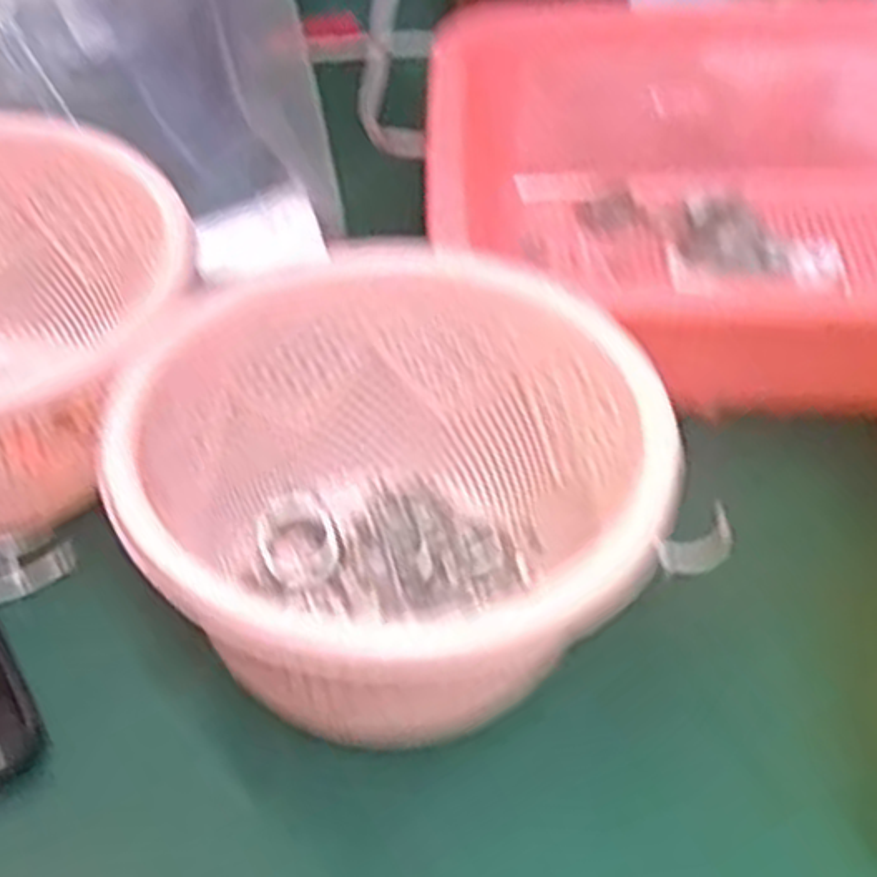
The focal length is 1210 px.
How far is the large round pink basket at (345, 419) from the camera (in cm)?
35.3
